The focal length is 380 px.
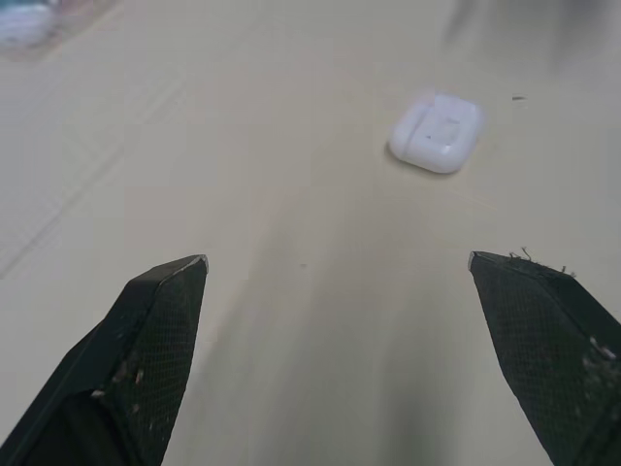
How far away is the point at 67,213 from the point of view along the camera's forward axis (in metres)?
0.22

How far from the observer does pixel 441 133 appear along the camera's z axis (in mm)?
204

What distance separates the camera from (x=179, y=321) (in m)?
0.08

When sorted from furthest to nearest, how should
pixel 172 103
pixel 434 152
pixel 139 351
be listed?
pixel 172 103 → pixel 434 152 → pixel 139 351

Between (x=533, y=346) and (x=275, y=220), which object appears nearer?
(x=533, y=346)

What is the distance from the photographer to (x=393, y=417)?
5.49 inches

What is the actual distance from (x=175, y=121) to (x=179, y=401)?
8.87 inches

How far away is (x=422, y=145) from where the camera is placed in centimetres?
20.3

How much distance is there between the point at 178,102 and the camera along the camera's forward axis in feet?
0.91

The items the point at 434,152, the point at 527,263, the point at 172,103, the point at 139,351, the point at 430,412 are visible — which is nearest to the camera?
the point at 139,351

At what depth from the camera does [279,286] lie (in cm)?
18.1

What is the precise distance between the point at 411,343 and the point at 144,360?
11.6cm

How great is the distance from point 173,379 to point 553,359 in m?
0.07

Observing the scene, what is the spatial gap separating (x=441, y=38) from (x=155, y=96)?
214mm

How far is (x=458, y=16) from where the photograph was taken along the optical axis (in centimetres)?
28.7

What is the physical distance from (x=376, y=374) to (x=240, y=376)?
5.5 centimetres

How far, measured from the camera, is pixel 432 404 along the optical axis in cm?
13.7

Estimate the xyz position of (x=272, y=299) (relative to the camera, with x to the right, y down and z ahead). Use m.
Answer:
(-0.018, 0.031, 0.178)

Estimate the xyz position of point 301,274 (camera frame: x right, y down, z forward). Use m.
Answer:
(-0.005, 0.020, 0.185)

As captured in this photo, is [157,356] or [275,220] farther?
[275,220]

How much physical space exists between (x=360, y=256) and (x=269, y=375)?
6.9cm

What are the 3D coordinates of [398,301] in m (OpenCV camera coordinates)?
(0.038, 0.030, 0.168)

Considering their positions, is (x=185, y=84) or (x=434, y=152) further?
(x=185, y=84)
